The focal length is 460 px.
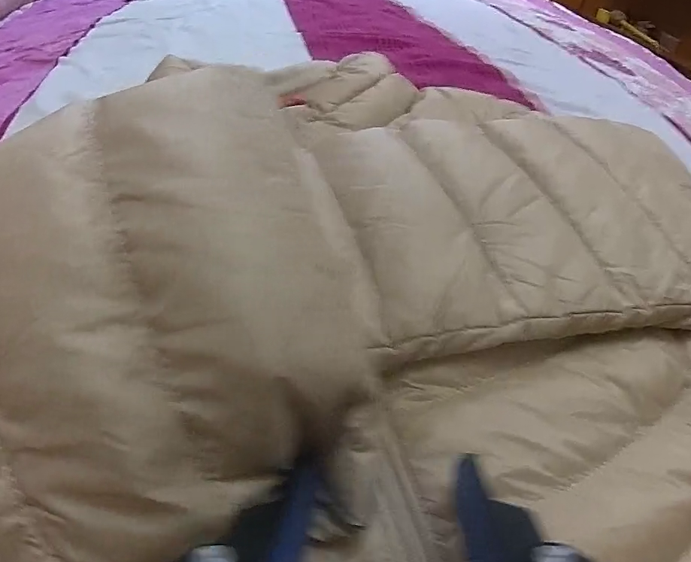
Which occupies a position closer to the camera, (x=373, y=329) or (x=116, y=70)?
(x=373, y=329)

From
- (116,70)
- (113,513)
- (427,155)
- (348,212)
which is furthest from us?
(116,70)

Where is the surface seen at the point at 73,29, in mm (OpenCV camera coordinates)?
(-428, -413, 561)

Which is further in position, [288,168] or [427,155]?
[427,155]

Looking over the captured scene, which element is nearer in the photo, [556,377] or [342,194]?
[556,377]

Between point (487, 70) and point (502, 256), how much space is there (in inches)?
13.30

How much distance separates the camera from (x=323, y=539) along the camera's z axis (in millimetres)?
108

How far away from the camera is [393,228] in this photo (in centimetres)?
17.3

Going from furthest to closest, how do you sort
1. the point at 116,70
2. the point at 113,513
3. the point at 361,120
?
the point at 116,70 → the point at 361,120 → the point at 113,513

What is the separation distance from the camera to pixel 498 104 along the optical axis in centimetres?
28.8

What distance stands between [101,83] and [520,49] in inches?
18.96

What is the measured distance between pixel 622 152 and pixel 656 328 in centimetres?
11.4

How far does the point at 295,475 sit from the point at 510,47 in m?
0.587

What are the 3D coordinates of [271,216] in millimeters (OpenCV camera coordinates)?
(-18, -16, 115)

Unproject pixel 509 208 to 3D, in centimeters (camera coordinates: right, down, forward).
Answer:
(6.7, -3.2, 18.3)

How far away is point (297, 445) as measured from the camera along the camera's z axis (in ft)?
0.330

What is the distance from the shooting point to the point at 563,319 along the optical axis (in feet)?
0.486

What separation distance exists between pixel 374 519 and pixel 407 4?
2.499 ft

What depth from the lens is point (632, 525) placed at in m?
0.106

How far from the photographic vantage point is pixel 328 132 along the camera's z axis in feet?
0.855

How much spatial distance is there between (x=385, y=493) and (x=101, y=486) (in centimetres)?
7.6

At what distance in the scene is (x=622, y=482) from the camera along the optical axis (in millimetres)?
118

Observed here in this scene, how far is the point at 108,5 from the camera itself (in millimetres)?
696
